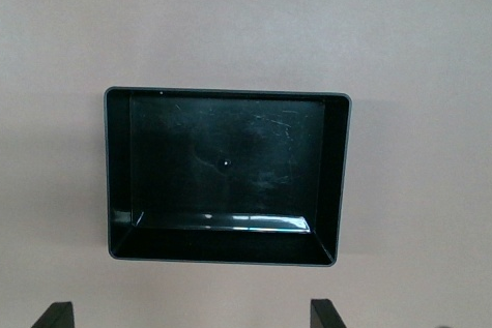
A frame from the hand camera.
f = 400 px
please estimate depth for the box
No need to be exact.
~24 in.

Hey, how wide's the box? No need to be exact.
~13 in.

